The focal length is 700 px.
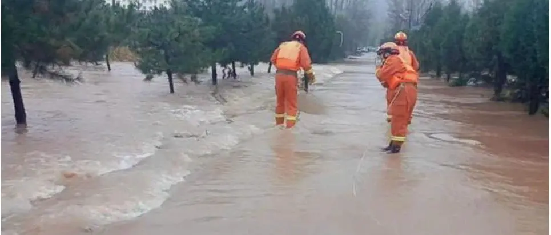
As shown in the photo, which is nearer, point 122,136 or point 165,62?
point 122,136

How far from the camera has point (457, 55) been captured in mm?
24109

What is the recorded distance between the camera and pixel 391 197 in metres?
6.41

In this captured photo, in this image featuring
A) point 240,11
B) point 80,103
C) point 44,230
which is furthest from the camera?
point 240,11

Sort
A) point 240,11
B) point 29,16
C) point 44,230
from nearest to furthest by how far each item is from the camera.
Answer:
point 44,230
point 29,16
point 240,11

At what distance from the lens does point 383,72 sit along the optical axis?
28.4 feet

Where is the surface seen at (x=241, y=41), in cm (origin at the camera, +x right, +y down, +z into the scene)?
(-106, -236, 2180)

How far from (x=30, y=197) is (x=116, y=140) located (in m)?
3.37

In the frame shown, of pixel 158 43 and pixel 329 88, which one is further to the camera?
pixel 329 88

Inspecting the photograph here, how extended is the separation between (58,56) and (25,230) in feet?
14.5

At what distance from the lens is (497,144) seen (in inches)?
397

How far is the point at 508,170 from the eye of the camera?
26.0ft

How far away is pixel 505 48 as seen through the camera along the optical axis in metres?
14.5

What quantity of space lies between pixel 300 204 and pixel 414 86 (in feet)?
10.7

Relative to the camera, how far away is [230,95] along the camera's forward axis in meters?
18.1

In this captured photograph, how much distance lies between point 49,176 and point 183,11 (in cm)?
1222

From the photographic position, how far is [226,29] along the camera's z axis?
823 inches

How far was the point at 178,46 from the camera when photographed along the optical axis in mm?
16734

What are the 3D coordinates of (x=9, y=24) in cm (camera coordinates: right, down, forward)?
(-305, -106, 805)

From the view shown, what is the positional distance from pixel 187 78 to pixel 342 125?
1006 centimetres

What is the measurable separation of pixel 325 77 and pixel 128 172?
22914 mm

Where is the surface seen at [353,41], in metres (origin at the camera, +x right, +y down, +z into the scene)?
(8.33, -8.14, 75.19)
